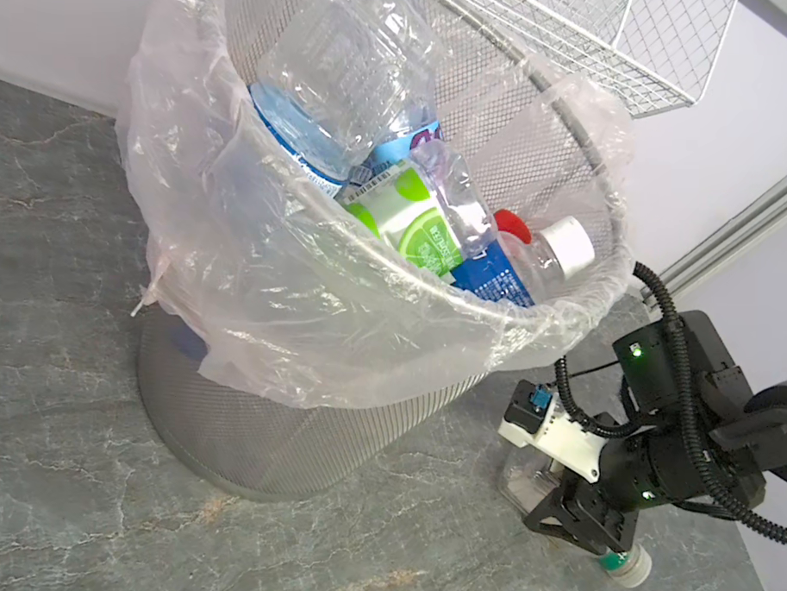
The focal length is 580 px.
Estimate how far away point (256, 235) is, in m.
0.222
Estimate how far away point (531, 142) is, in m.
0.409
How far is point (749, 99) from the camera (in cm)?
70.1
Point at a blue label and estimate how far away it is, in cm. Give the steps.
Location: (382, 151)
Opposite edges: (367, 165), (440, 127)
Size in pixels = √((440 − 367)² + (165 − 127)²) = 82 px
Physical size ≈ 5.2 cm
Depth = focal length × physical size / size in pixels = 580 × 5.2 / 82 = 36.8 cm
